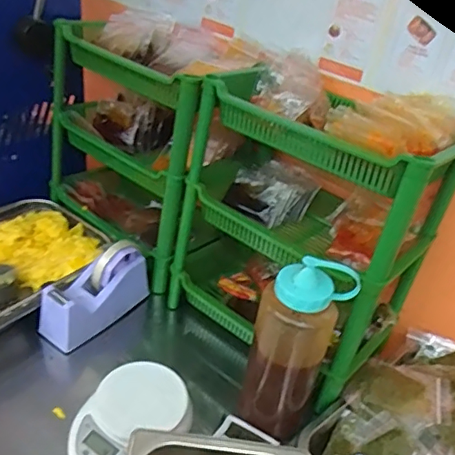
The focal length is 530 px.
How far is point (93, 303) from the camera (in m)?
0.70
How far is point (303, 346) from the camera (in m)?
0.56
